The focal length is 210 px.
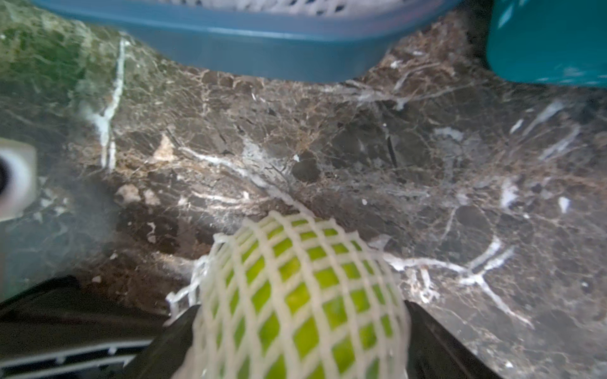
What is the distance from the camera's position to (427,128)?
0.387 feet

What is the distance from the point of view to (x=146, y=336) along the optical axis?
0.336 feet

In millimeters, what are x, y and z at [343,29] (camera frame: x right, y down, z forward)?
(11, -39, 54)

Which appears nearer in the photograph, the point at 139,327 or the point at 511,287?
the point at 139,327

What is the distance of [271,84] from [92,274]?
162mm

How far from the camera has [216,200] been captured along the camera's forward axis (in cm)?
12.9

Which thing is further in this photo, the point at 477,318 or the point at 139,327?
the point at 477,318

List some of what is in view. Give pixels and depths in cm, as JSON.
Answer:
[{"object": "marble table", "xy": [328, 147], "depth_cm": 12.2}]

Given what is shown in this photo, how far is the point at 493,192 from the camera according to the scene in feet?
0.394

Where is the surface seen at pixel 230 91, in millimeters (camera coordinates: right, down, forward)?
(-40, -55, 121)

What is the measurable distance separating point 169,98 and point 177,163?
3.5 cm

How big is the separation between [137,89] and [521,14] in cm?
18.5

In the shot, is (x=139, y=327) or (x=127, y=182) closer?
(x=139, y=327)

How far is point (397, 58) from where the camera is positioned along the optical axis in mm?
115

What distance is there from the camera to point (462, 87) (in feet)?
0.375

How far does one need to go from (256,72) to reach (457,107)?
0.109m

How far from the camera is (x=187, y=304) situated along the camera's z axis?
0.139 metres

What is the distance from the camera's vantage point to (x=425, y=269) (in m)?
0.127
